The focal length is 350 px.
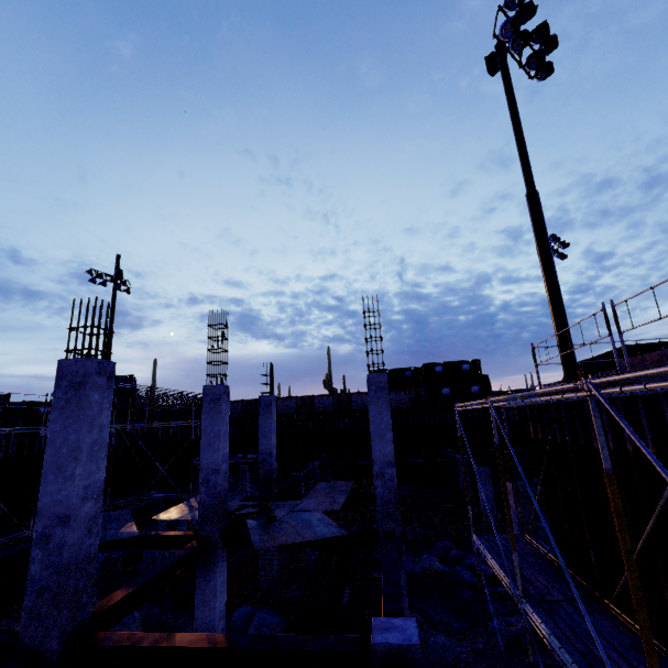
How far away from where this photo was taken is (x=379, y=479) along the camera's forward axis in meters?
9.53

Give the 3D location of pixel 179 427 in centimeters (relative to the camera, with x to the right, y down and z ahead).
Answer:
(-1203, 738, 2758)

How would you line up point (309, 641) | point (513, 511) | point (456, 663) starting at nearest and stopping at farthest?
1. point (309, 641)
2. point (456, 663)
3. point (513, 511)

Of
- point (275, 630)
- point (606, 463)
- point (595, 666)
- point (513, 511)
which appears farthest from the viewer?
point (513, 511)

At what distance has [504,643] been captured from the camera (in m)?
8.98

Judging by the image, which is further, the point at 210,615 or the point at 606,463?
the point at 210,615

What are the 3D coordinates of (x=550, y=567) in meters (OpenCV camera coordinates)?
(5.19, 5.61, 8.45)

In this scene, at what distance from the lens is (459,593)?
13.2 m

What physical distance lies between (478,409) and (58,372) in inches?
1297

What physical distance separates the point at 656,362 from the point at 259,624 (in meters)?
13.9

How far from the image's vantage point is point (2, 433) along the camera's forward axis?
14554 mm

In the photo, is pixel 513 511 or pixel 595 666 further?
pixel 513 511

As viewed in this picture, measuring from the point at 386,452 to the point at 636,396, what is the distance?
573cm

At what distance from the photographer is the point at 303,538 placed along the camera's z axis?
8.99 meters

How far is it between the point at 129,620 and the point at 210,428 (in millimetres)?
7618

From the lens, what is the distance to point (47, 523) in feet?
17.6

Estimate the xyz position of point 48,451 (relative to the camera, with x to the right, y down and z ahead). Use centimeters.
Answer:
(-455, 190, 564)

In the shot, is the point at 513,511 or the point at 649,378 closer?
the point at 649,378

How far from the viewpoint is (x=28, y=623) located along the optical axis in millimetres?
5076

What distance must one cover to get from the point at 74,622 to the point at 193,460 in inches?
547

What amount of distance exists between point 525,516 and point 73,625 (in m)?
13.8

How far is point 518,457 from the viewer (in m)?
13.9

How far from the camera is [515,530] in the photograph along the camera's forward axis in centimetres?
1346
